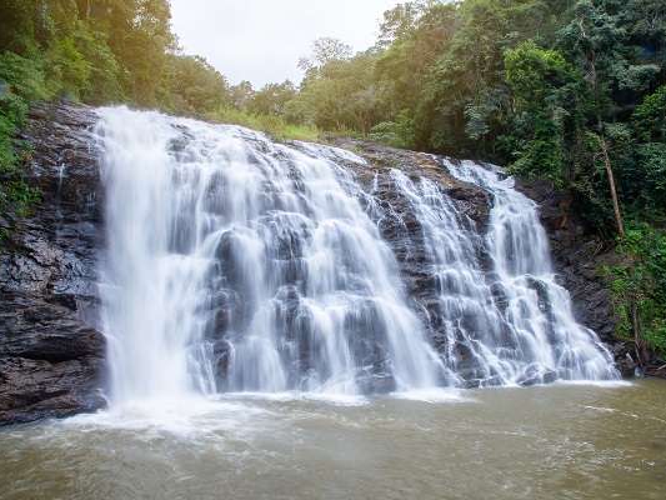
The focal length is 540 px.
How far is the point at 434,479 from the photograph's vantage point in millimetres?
5745

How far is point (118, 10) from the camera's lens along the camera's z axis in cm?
2161

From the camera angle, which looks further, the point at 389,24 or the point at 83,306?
the point at 389,24

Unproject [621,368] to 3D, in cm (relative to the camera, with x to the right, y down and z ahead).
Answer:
(679, 278, 1240)

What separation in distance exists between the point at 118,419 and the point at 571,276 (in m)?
12.4

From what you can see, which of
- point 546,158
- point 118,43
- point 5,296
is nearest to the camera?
point 5,296

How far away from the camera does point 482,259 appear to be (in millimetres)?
14571

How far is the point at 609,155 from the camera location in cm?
1723

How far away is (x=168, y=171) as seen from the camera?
12.5m

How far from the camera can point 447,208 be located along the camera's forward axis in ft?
50.6

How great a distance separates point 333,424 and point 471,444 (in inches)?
78.9

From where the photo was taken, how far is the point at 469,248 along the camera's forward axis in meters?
14.5

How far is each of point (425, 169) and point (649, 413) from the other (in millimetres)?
10422

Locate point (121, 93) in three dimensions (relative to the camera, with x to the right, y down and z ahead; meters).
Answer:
(-7.86, -5.85, 20.35)

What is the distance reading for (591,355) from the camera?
12.5 m

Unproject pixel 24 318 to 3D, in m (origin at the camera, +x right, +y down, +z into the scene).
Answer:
(-4.70, 1.04, 8.37)

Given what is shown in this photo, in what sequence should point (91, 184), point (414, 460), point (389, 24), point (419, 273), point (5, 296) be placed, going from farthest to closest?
point (389, 24), point (419, 273), point (91, 184), point (5, 296), point (414, 460)

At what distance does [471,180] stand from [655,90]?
8.13 m

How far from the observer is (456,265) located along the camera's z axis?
1384 cm

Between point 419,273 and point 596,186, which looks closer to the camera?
point 419,273

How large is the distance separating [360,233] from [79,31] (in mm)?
12104

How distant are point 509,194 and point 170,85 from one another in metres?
22.6
